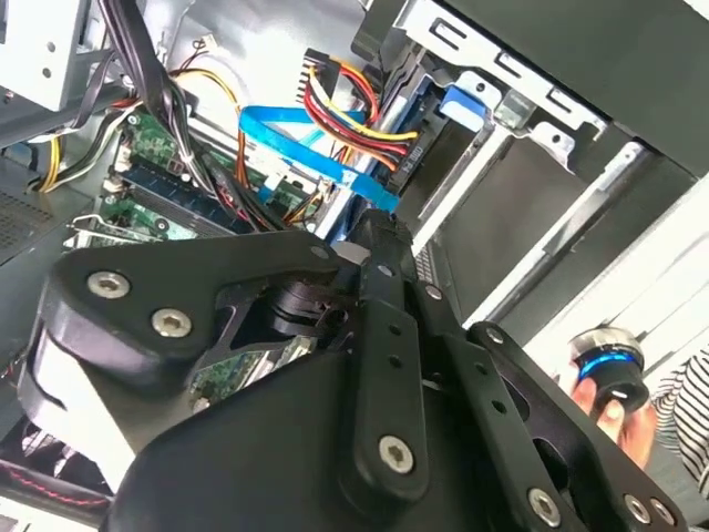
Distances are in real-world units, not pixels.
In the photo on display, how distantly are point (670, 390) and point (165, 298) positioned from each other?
0.813m

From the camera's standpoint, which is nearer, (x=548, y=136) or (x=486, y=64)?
(x=486, y=64)

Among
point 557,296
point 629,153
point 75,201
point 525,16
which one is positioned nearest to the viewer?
point 525,16

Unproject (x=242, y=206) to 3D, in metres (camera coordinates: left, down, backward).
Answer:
(0.070, -0.036, -0.278)

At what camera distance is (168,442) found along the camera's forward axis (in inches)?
2.25

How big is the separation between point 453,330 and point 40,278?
1.125 feet

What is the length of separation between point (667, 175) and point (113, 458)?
7.18 inches

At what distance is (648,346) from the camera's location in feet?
1.353

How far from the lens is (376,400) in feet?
0.229

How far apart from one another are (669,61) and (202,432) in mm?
167

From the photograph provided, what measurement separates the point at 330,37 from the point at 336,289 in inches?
9.47

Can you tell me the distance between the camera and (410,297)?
0.125 metres

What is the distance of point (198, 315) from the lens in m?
0.074

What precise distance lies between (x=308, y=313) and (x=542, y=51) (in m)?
0.110

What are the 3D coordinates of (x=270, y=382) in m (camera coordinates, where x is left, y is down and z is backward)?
(0.014, 0.020, -0.074)

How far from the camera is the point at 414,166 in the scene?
177 mm

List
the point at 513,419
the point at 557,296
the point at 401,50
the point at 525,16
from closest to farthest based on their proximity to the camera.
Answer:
the point at 513,419
the point at 525,16
the point at 557,296
the point at 401,50

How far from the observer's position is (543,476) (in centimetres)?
7.1

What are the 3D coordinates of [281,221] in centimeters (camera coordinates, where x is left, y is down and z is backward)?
(4.5, -2.7, -28.1)

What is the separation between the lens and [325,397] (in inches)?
2.97

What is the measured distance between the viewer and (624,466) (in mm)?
88

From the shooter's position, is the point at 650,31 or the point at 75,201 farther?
the point at 75,201

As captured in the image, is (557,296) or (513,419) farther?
(557,296)
